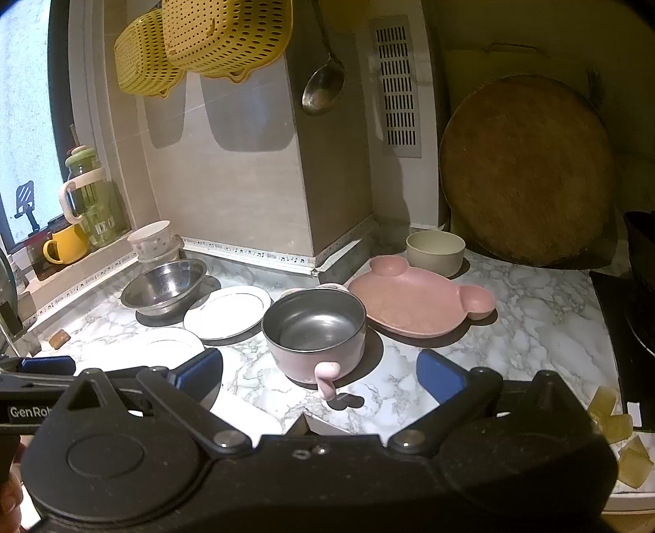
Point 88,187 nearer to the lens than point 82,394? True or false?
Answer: false
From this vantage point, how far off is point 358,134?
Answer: about 21.8in
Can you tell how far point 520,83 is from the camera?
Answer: about 14.4in
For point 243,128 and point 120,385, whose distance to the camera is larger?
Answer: point 243,128
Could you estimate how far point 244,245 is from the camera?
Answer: about 23.1in
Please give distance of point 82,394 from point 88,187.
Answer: about 28.6in
